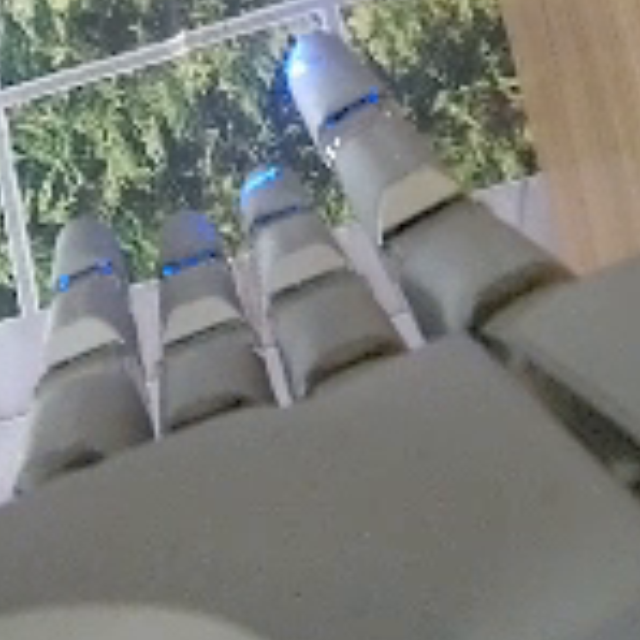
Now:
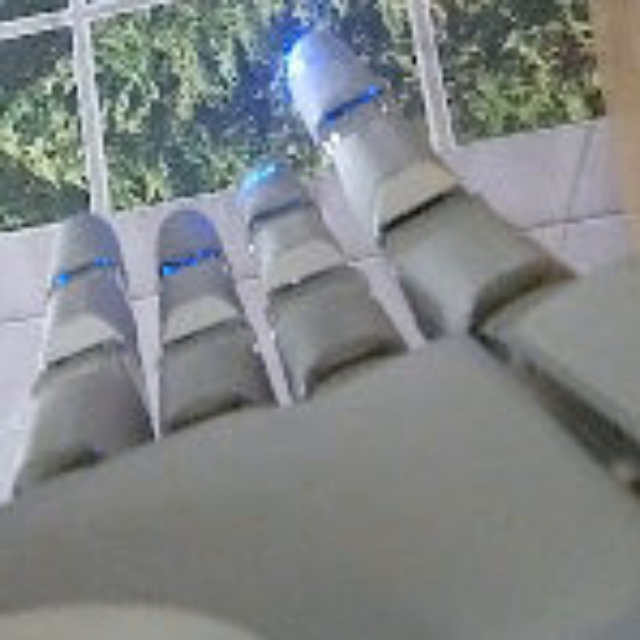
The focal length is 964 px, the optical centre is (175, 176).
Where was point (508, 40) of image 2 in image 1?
[438, 101]
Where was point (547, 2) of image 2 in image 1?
[473, 59]
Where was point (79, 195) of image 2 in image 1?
[6, 292]
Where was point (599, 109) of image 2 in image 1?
[533, 165]
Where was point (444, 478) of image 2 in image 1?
moved
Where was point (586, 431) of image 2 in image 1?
on the gripper
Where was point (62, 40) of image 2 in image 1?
out of view
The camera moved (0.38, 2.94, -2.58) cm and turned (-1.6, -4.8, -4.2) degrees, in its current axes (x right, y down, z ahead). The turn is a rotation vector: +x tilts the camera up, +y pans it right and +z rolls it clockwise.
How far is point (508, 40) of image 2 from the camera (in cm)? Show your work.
In image 1: (438, 101)
Lens distortion: small, but non-square pixels can throw off triangulation
Estimated depth ≈ 53.0 cm
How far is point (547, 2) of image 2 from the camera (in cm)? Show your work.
In image 1: (473, 59)
Lens distortion: small, but non-square pixels can throw off triangulation
Estimated depth ≈ 52.8 cm
